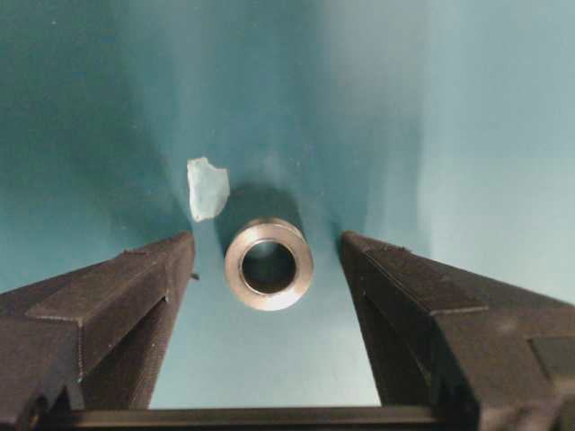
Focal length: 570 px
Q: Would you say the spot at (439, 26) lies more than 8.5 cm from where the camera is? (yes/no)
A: Yes
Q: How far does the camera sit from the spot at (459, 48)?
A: 14.8 cm
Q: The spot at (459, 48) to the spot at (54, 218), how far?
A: 11.6 cm
